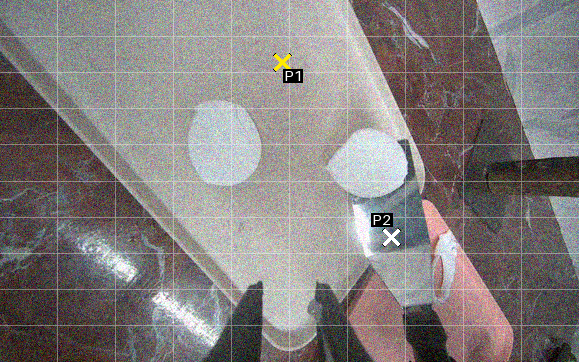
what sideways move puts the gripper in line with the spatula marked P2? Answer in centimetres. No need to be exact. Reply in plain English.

About 10 centimetres right, I think.

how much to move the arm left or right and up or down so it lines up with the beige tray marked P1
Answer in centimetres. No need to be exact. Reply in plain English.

Jog 1 centimetre left and 9 centimetres up.

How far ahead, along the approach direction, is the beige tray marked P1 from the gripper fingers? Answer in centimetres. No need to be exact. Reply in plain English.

16 centimetres or so.

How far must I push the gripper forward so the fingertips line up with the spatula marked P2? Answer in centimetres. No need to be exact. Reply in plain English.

Estimated 8 centimetres.

